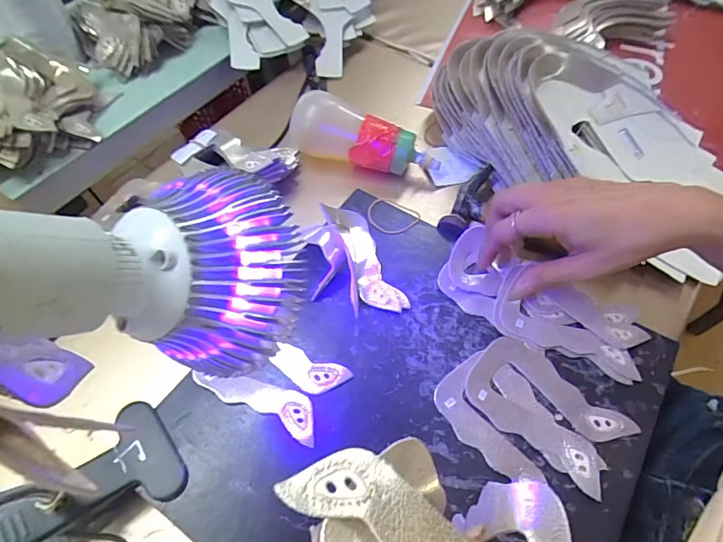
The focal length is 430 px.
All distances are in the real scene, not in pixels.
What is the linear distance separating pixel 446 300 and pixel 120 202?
0.332m

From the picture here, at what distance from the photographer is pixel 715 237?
0.889 feet

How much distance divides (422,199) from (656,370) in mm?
251

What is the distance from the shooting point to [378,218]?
1.340ft

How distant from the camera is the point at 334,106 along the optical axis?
17.35 inches

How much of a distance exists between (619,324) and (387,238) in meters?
0.204

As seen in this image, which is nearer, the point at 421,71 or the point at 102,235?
the point at 102,235

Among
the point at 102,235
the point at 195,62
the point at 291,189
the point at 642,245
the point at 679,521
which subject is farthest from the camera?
the point at 195,62

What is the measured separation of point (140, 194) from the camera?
1.400 feet

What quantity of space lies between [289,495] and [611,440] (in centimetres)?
25.1

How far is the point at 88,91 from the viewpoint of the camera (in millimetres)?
466

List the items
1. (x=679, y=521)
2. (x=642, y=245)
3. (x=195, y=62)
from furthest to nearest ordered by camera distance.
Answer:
(x=195, y=62), (x=679, y=521), (x=642, y=245)

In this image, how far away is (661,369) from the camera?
326 mm

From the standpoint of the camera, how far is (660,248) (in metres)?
0.277

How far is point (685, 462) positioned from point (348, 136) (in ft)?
1.365

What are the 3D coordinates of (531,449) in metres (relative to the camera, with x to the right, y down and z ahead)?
(0.119, 0.124, 0.298)

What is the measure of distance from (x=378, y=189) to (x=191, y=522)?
1.077ft

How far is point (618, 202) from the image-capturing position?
28.0 centimetres

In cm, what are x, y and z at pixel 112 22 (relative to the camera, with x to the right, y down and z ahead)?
(-28.8, -28.7, 49.4)

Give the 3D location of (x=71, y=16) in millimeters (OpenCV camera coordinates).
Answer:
(-342, -300, 503)

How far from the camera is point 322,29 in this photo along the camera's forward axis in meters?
0.558

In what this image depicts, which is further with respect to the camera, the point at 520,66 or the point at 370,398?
the point at 520,66
